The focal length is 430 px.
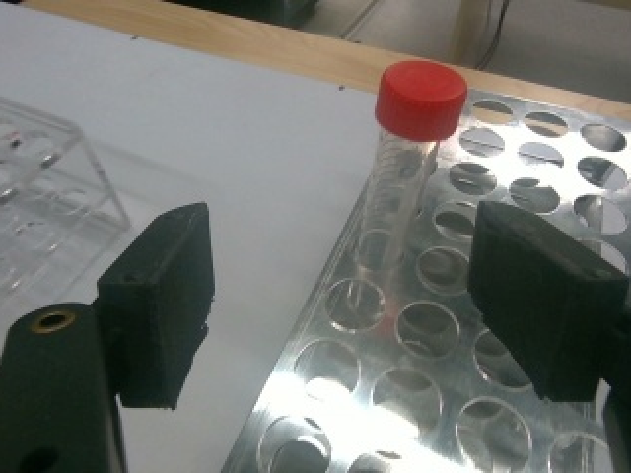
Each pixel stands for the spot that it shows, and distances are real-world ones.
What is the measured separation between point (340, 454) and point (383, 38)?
6.254 ft

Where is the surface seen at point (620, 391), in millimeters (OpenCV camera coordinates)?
(47, 24, 66)

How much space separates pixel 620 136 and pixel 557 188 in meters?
0.048

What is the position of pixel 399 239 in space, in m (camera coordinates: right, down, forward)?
(0.027, 0.001, 0.138)

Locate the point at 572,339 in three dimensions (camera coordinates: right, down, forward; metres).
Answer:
(0.043, 0.017, 0.071)

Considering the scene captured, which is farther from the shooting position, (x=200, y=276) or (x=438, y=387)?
(x=438, y=387)

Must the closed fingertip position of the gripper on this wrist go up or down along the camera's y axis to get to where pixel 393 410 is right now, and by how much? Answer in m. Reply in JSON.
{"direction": "down", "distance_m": 0.041}

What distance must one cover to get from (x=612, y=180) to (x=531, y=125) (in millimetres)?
41

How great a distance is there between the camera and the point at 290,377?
123mm

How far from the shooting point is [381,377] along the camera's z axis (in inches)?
4.84

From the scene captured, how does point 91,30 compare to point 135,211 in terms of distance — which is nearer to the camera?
point 135,211

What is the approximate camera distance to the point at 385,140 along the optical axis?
0.366ft

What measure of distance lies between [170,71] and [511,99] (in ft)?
0.870

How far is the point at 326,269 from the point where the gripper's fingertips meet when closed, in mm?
36

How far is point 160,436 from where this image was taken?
18.1 centimetres

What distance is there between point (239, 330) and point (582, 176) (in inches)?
6.52

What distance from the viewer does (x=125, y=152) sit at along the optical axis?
289mm

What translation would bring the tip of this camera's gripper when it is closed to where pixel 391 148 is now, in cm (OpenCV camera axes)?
(1.2, -2.9, 0.0)

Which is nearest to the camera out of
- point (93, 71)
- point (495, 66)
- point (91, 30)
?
point (93, 71)

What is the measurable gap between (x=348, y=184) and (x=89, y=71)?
24.3cm

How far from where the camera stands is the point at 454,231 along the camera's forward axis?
0.512 feet

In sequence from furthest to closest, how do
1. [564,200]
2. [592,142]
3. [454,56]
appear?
[454,56] → [592,142] → [564,200]

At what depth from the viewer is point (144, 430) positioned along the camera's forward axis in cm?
18.3

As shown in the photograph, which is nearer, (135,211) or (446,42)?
(135,211)

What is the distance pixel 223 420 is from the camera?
185mm

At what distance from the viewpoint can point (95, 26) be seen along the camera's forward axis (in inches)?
15.48

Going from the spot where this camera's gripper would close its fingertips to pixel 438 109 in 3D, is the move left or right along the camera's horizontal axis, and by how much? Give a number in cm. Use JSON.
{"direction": "right", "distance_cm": 2.1}
